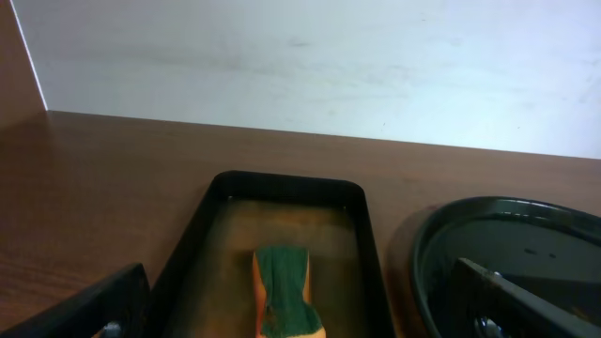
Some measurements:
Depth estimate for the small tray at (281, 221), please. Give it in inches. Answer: 14.9 inches.
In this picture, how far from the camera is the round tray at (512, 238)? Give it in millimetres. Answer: 382 millimetres.
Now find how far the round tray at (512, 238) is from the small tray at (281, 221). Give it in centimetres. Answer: 29.3 centimetres.
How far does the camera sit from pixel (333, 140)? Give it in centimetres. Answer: 61.4 centimetres.
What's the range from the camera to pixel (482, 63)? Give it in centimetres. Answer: 56.4 centimetres.
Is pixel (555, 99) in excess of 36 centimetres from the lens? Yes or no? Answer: Yes.
